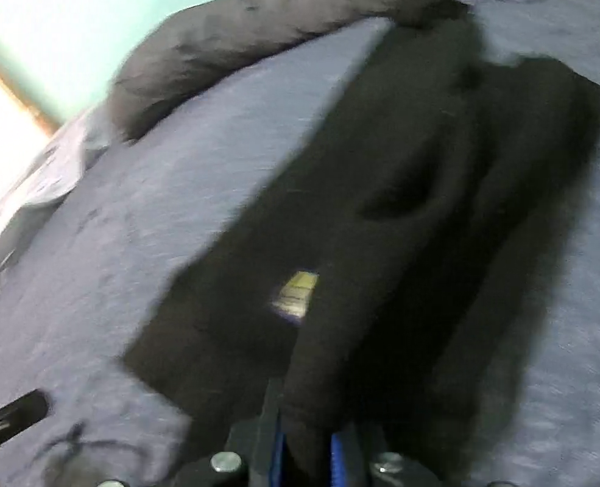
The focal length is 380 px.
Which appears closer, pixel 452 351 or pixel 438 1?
pixel 452 351

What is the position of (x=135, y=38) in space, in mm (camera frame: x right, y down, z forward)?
(-640, -833, 1216)

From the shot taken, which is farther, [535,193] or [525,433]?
[535,193]

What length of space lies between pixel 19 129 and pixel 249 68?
1615mm

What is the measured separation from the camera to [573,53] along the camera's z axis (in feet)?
0.930

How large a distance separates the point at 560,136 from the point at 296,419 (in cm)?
20.9

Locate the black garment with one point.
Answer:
(396, 217)

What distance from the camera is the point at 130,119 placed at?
0.901 meters

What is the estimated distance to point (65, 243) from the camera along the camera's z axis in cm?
65.5

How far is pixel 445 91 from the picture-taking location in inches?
8.00

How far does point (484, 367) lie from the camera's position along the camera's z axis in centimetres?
14.6

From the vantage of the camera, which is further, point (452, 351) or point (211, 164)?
point (211, 164)

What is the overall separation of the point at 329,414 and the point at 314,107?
42.3 cm

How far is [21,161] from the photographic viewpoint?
157.7cm

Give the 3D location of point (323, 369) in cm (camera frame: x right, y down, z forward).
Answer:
(0.7, 3.5, 10.1)

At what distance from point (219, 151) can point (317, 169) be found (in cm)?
32.8

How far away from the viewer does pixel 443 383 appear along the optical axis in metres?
0.144

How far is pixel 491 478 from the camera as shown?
115mm
